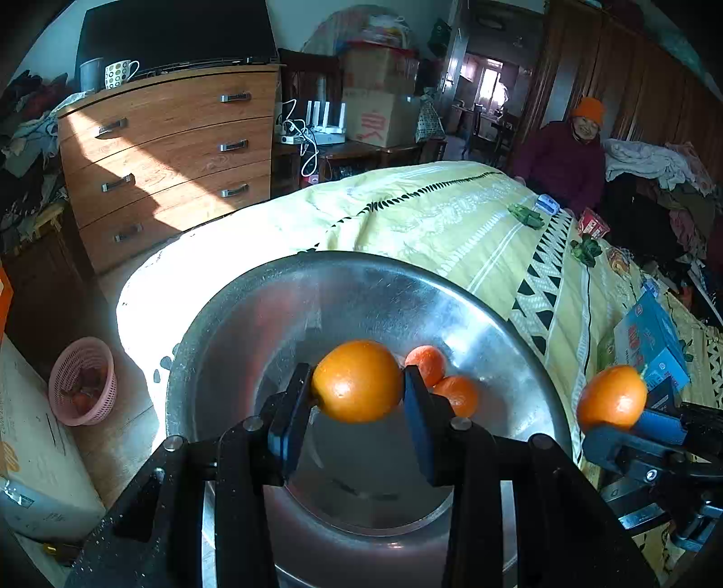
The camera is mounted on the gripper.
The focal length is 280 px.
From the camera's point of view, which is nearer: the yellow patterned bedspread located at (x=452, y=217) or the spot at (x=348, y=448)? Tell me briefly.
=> Should be the spot at (x=348, y=448).
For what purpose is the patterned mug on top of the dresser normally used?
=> Holding drinks
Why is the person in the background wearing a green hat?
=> The hat worn by the person in the background is orange, not green.
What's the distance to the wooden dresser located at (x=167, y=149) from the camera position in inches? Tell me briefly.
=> Somewhere near 23.9 inches.
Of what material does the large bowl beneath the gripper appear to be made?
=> Shiny metal, likely stainless steel
